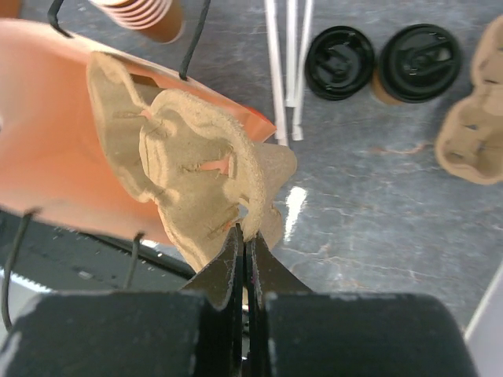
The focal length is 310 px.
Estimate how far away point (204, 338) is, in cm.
3.8
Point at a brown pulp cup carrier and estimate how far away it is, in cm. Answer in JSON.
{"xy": [468, 145], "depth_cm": 43.6}
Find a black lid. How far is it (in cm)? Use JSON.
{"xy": [339, 60], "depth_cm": 41.1}
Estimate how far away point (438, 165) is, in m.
0.45
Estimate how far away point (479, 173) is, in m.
0.41
